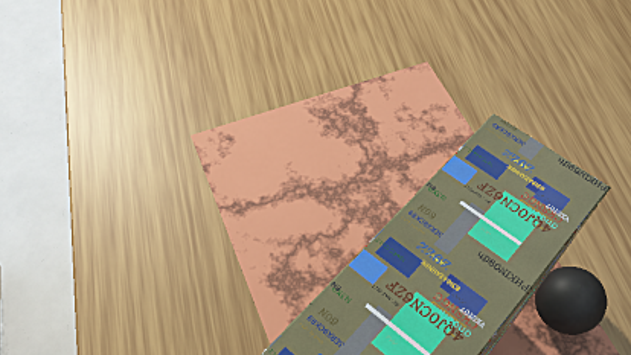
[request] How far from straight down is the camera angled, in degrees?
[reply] 34 degrees
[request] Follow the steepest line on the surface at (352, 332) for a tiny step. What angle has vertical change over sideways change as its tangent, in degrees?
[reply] 0 degrees
